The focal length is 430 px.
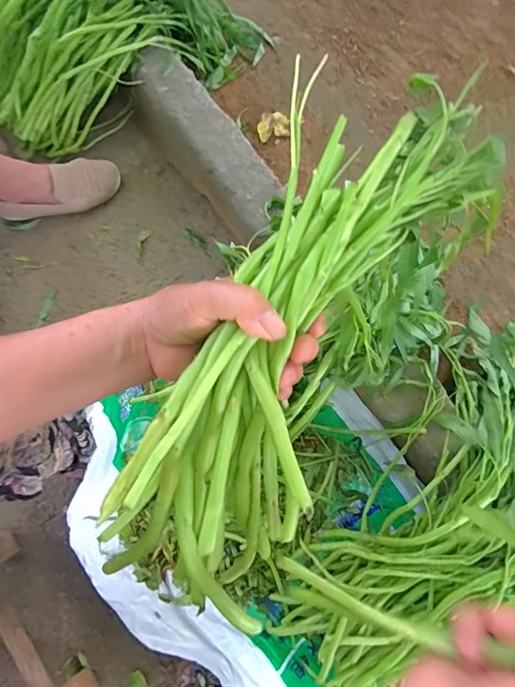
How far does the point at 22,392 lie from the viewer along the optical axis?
0.267 meters

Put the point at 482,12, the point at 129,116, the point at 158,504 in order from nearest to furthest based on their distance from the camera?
the point at 158,504
the point at 129,116
the point at 482,12

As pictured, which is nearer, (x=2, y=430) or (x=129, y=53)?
(x=2, y=430)

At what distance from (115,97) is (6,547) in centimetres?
80.7

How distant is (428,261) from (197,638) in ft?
1.905

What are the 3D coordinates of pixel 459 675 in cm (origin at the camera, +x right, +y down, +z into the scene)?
(10.5, 17.2, 21.4)

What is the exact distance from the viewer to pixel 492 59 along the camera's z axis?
3.101 ft

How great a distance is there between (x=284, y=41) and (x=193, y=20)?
0.270m

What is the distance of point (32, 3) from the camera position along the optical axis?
759mm

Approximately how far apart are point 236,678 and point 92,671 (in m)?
0.234

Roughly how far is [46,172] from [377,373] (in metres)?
0.664

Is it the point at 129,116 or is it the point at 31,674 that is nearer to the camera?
the point at 31,674

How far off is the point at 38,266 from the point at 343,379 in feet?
2.015

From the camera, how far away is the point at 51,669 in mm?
624

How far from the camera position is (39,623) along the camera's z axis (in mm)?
643

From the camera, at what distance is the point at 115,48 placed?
0.760 m

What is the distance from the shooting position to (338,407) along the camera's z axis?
718 millimetres

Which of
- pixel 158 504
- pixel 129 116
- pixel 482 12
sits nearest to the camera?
pixel 158 504

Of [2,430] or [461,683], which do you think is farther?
[2,430]

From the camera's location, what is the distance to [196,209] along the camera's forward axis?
34.00 inches

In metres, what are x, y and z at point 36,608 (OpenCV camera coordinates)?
(-0.333, 0.401, 0.652)

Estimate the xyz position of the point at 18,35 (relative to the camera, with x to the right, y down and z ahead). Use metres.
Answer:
(-0.414, -0.535, 0.775)

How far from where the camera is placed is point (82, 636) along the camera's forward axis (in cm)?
63.9
